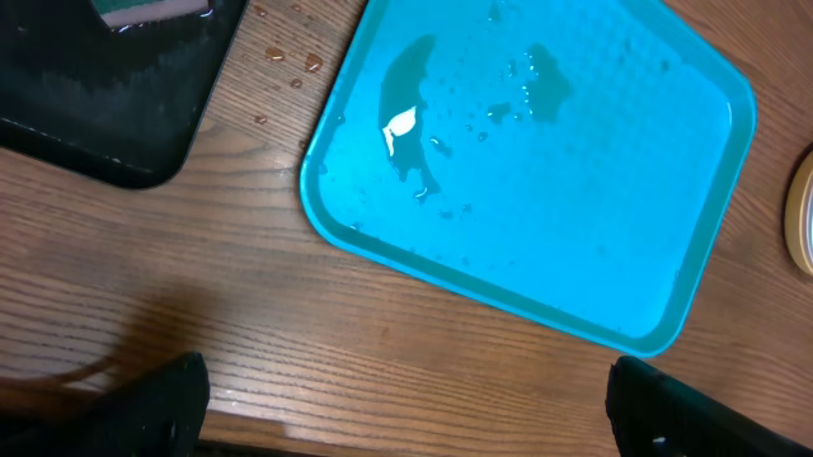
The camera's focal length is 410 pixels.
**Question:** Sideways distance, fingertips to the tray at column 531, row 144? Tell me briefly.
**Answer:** Close to 10.3 centimetres to the right.

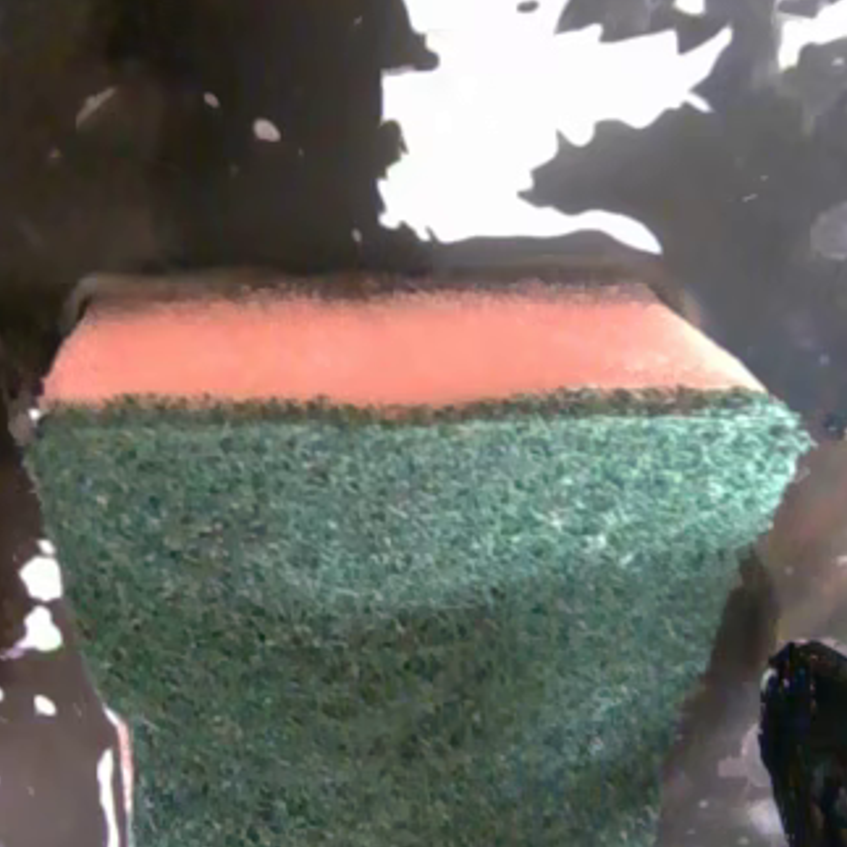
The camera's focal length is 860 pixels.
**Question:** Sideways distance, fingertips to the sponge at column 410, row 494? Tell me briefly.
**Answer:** Close to 0.6 centimetres to the right.

